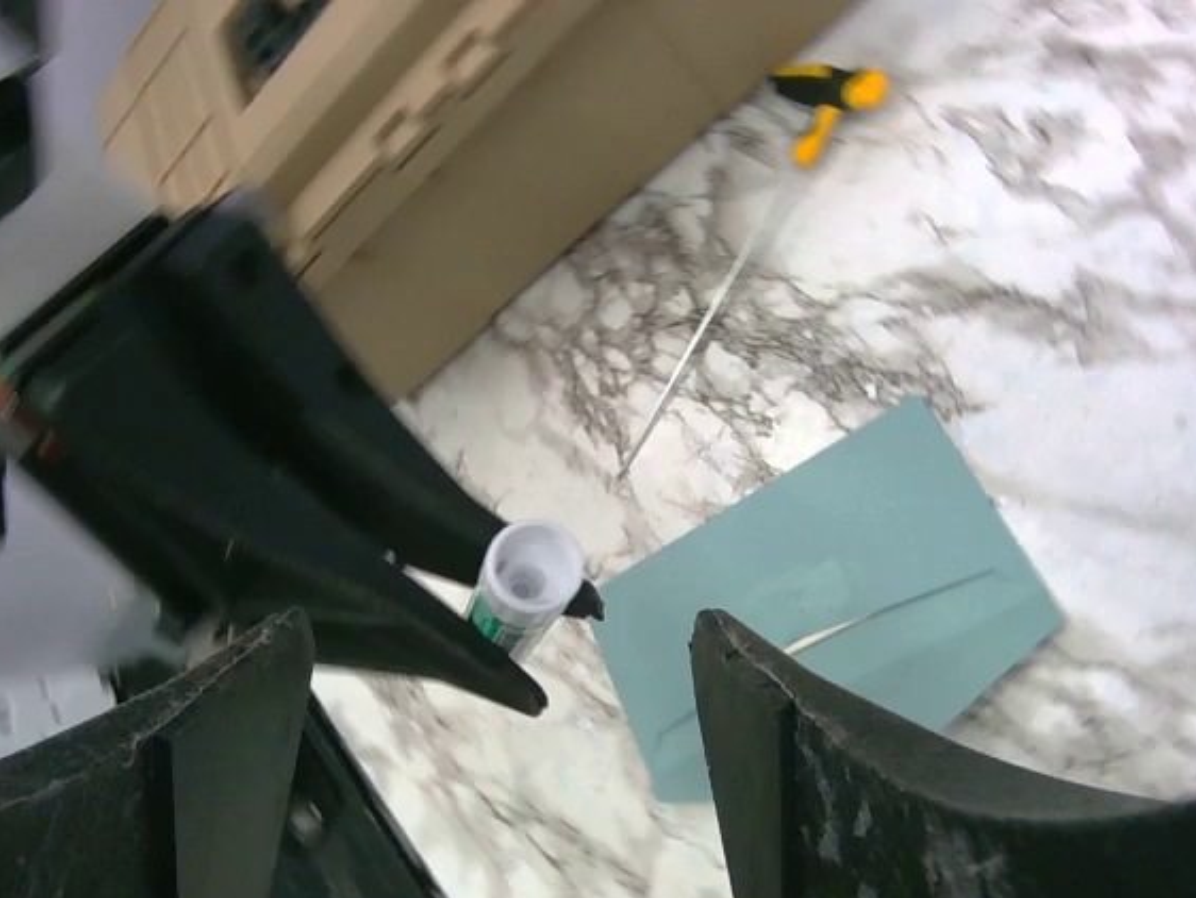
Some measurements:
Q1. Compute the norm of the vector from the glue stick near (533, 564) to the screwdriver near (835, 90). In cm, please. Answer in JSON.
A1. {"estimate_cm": 40.3}

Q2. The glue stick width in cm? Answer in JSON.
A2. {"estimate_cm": 1.8}

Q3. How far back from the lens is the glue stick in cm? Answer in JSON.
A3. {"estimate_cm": 17.0}

